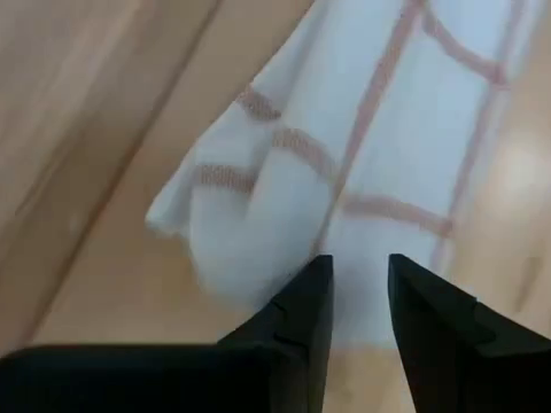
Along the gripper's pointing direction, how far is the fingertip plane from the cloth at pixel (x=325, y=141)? About 41mm
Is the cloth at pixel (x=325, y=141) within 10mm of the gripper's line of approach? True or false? False
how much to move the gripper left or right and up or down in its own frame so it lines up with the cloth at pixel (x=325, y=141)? Left: 12mm / up: 32mm
